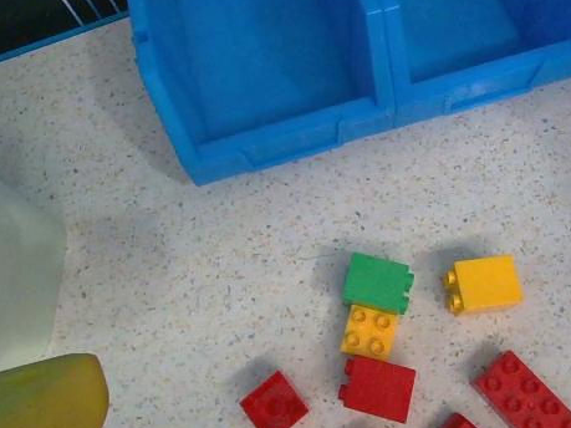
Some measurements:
### Of the yellow block at (482, 285) or the yellow brick at (368, 335), which would a left-moving sweep hit last?
the yellow brick

### If the green brick at (377, 283) slid steadily rightward across the picture while the yellow block at (482, 285) stayed put, would their side-to-side gap shrink at first?
yes

